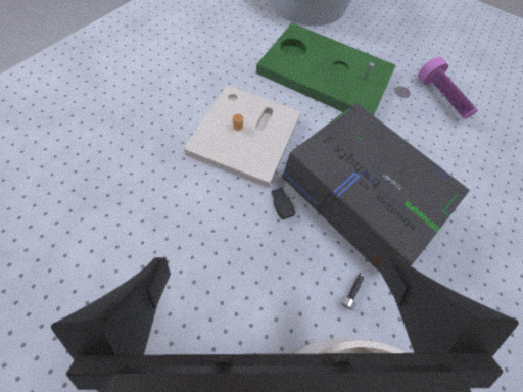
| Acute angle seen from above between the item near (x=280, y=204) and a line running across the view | 69° |
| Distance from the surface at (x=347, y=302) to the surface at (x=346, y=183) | 9.5 cm |
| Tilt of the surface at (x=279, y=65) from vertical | 90° |
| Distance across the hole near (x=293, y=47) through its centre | 3.5 cm |
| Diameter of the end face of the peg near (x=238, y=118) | 1.1 cm |
